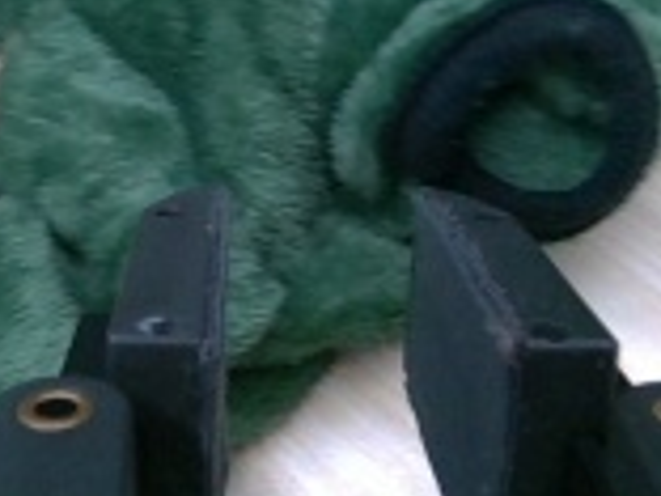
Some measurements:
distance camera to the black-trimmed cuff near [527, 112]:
158mm.
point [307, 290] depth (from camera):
162mm.
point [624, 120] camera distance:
153mm.
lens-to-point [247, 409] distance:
173mm.
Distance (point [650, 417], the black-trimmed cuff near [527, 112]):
94mm.
